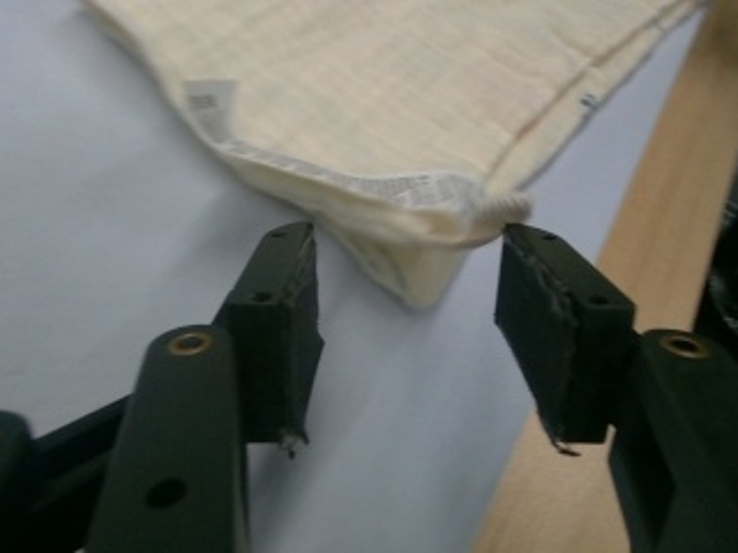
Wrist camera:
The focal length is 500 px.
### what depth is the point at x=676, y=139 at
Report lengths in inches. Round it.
9 in.

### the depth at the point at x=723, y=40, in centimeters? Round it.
It's roughly 29 cm from the lens.

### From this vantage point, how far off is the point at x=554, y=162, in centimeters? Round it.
Close to 18 cm.

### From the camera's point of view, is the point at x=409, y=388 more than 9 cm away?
yes

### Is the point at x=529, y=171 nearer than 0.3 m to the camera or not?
yes

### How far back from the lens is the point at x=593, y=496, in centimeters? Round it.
I'd estimate 15 cm.

